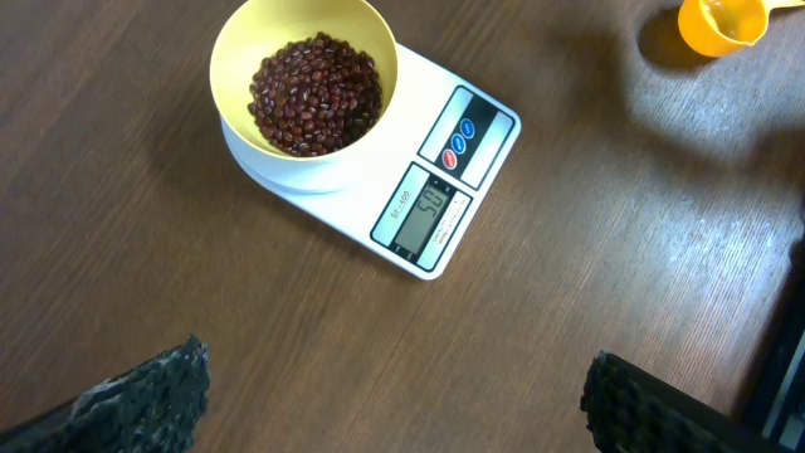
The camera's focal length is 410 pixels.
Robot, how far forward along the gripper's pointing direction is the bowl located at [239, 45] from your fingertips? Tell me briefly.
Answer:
Roughly 228 millimetres.
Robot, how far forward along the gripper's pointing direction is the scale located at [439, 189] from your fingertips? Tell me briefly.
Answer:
Roughly 225 millimetres.
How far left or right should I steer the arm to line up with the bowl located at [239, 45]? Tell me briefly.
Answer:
Maybe 110 millimetres left.
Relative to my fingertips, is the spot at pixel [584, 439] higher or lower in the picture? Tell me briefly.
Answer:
The spot at pixel [584, 439] is lower in the picture.
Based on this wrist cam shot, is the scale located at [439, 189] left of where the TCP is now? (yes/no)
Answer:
No
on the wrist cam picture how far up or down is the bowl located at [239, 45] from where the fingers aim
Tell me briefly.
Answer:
The bowl located at [239, 45] is 62 millimetres up.
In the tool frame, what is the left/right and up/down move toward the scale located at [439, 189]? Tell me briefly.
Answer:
Shift 28 millimetres right and 40 millimetres down.
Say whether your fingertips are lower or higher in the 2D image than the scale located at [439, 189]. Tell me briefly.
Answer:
In the 2D image, the fingertips appear lower than the scale located at [439, 189].
